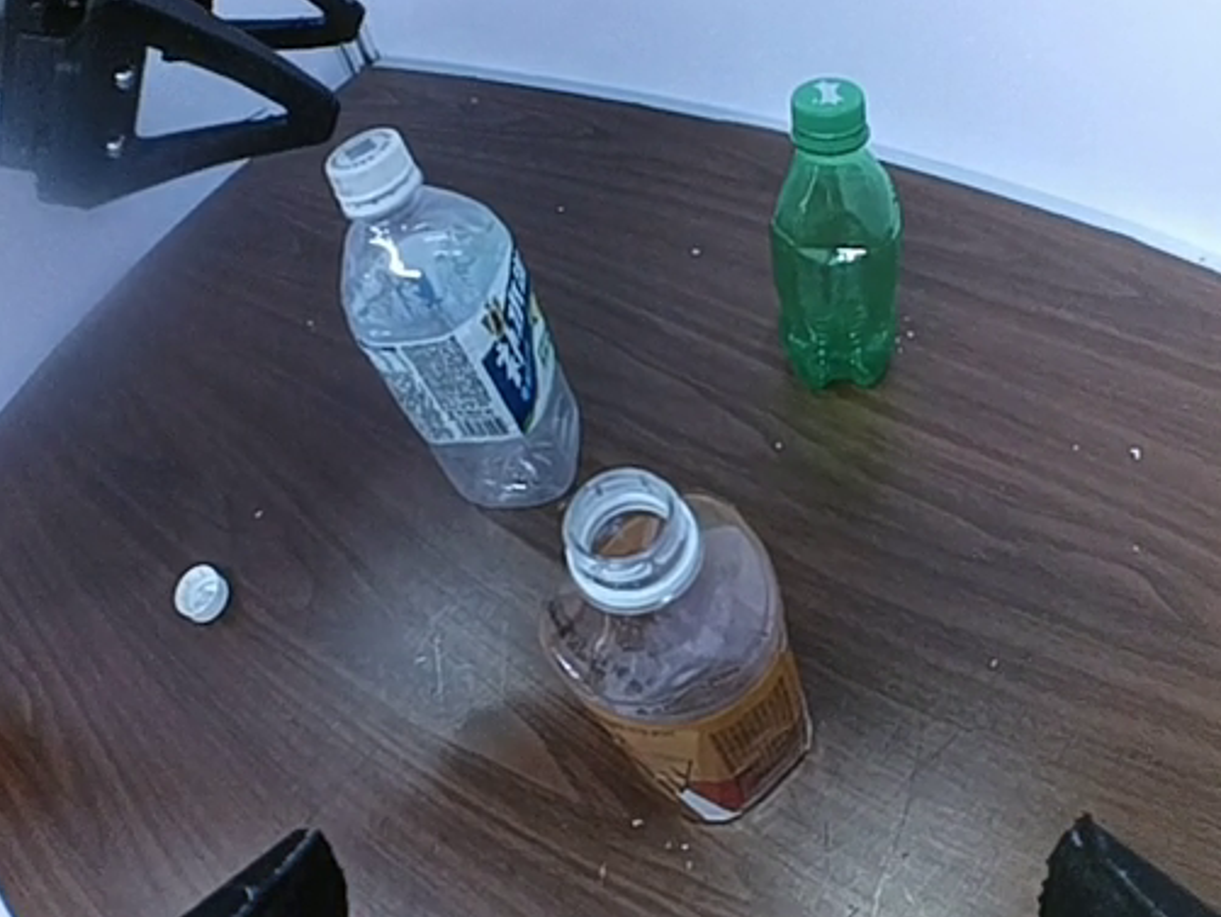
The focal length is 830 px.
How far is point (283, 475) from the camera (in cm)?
44.8
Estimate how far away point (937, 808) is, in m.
0.296
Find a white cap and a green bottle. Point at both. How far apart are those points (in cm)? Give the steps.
White cap: pixel (370, 171), depth ≈ 26.0 cm
Green bottle: pixel (835, 237), depth ≈ 33.4 cm
Offset across the image ≈ 17.1 cm
Depth offset = 33.4 − 26.0 = 7.4 cm
Straight-line distance = √(offset across the image² + depth offset²) = √(17.1² + 7.4²) = 18.6 cm
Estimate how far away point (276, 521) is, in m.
0.430
